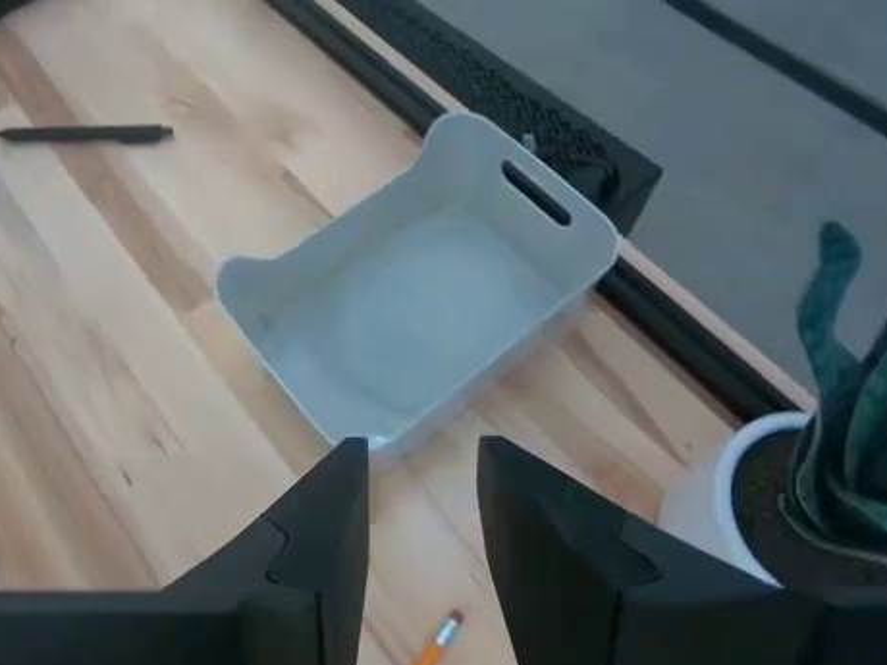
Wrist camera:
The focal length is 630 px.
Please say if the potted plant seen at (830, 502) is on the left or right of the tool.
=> right
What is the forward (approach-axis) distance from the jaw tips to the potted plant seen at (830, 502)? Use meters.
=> around 0.104 meters
